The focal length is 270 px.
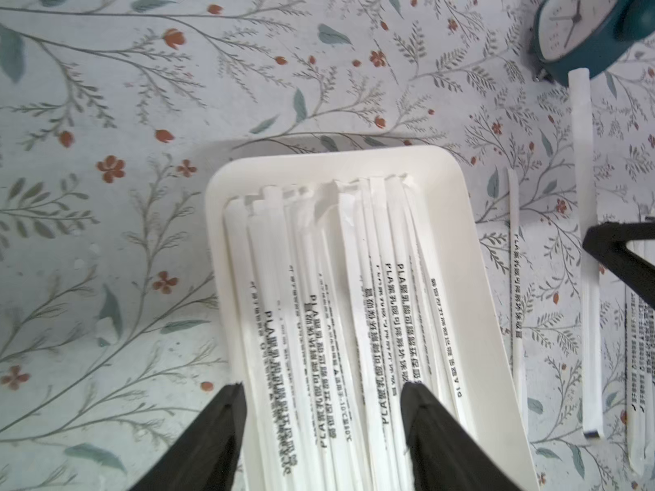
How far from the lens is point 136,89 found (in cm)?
19.4

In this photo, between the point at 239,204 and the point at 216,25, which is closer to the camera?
the point at 239,204

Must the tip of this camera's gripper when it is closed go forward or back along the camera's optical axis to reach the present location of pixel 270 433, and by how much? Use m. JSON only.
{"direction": "forward", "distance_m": 0.074}

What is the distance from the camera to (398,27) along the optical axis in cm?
26.5

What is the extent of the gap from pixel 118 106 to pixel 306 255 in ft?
0.523

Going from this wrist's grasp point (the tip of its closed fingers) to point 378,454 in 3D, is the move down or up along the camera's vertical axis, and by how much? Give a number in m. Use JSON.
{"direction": "down", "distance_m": 0.083}

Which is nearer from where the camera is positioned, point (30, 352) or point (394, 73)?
point (30, 352)

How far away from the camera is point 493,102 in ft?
0.937

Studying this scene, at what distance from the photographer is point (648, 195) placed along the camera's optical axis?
333mm

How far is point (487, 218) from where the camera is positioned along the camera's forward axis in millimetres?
261

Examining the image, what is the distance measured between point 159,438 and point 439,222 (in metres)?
0.239

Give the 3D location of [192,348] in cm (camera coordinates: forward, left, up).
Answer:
(18.0, 8.7, -6.2)

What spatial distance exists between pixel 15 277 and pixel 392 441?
25.3 centimetres

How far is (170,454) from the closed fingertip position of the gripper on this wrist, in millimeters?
50

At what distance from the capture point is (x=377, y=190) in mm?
212

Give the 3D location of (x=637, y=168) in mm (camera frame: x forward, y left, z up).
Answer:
(335, -392, 91)

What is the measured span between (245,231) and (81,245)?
97 millimetres

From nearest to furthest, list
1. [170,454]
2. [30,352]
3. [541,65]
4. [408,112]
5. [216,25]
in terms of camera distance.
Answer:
1. [170,454]
2. [30,352]
3. [216,25]
4. [408,112]
5. [541,65]

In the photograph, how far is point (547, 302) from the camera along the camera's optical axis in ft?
0.874

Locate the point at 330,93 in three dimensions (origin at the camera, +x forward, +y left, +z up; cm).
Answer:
(23.5, -0.3, 12.2)

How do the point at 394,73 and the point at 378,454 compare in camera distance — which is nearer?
the point at 378,454

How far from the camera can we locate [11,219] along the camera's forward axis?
0.544 ft

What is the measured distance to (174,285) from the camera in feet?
0.600

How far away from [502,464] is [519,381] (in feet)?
0.228

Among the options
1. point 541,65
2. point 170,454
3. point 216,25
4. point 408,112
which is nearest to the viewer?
point 170,454

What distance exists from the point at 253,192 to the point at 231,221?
2.6 cm

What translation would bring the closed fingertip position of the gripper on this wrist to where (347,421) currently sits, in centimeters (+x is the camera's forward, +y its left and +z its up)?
(9.1, -1.1, -6.2)
